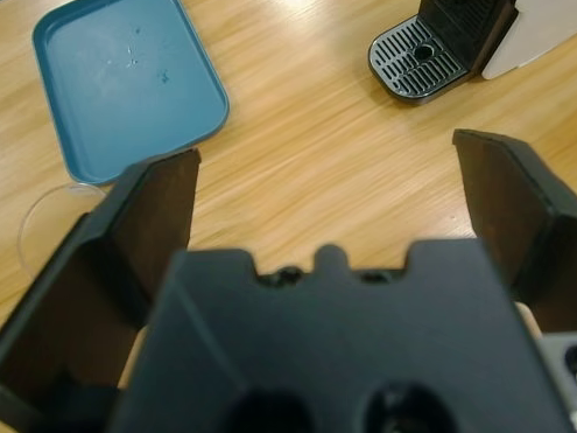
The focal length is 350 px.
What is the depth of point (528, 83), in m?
0.352
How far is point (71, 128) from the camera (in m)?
0.358
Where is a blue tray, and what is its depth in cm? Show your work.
Location: (134, 89)
Edge pixels: (50, 109), (199, 42)
Apparent span = sqrt((199 - 50)^2 + (109 - 42)^2) = 163 px
Real span ≈ 16.9 cm
Distance = focal length * real span / apparent span = 350 * 16.9 / 163 = 36.3 cm
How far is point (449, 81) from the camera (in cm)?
33.2
